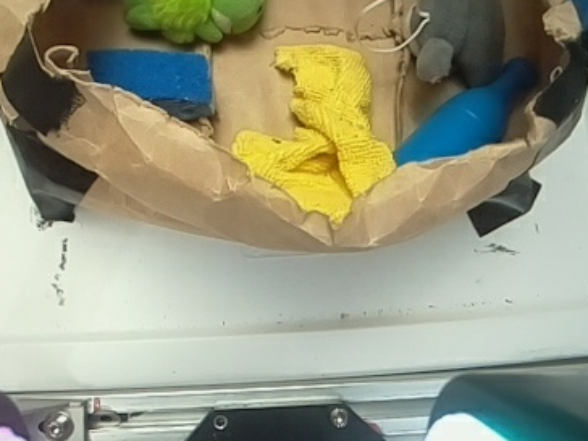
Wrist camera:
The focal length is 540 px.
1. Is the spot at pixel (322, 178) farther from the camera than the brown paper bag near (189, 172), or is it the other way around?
the spot at pixel (322, 178)
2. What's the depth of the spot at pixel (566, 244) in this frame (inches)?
12.2in
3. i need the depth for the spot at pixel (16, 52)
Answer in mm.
163mm
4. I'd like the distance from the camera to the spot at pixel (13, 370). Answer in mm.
265mm
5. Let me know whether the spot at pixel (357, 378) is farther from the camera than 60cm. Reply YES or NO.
NO
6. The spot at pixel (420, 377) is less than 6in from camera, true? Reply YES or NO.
NO
